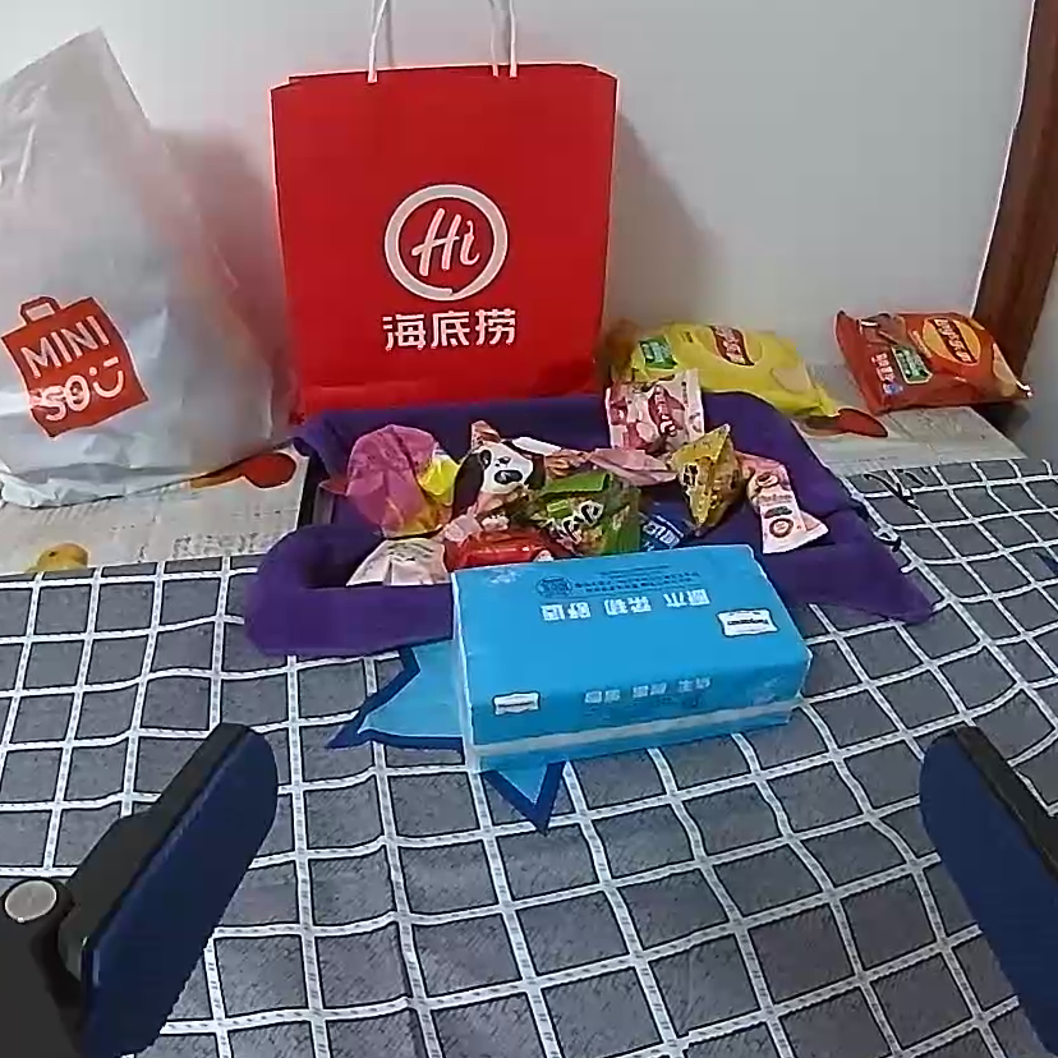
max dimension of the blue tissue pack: 16 centimetres
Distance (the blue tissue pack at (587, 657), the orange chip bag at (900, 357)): 50 centimetres
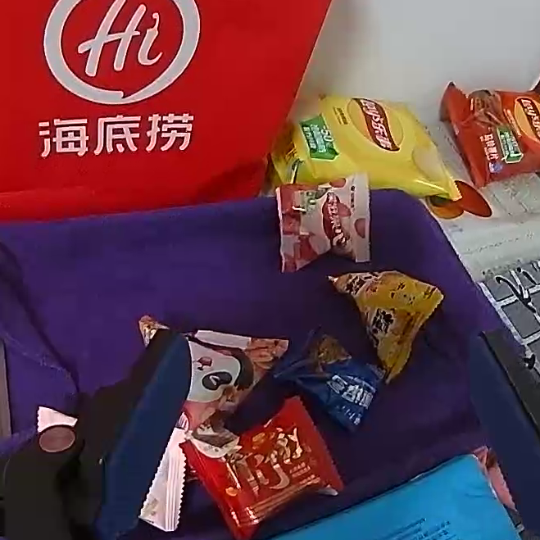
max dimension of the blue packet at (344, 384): 6 centimetres
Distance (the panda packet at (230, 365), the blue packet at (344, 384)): 9 centimetres
